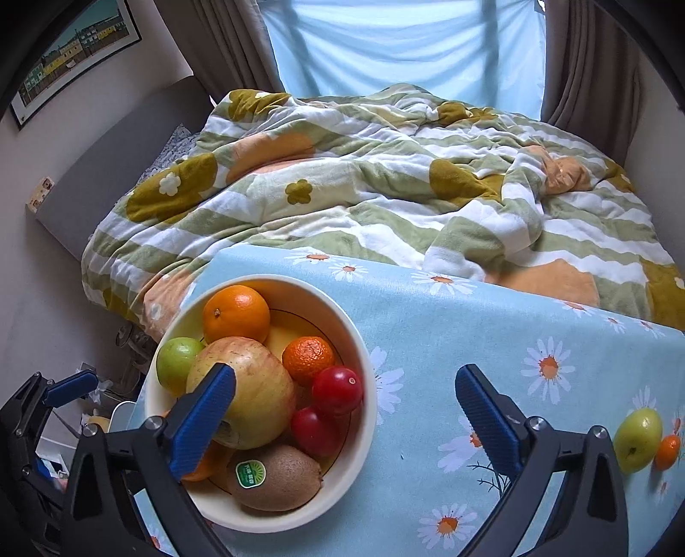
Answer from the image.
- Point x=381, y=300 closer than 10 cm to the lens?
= no
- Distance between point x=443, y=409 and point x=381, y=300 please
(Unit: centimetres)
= 10.1
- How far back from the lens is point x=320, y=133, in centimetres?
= 63.9
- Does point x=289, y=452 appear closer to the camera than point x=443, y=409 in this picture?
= yes
